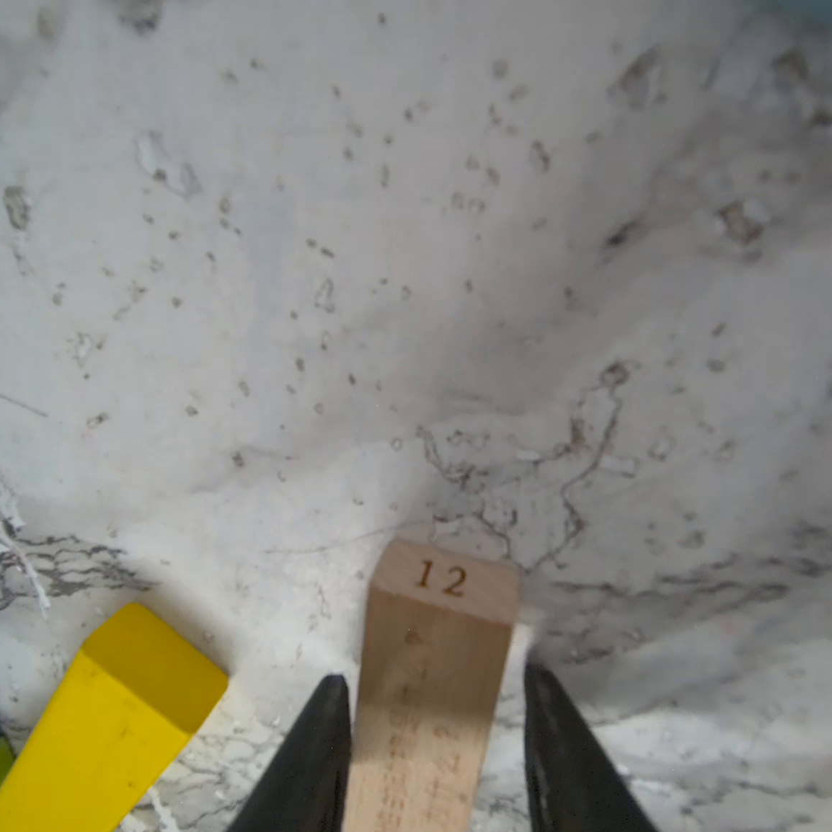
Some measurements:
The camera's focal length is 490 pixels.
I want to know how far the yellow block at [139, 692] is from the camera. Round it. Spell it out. four inches
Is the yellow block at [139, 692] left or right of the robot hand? left
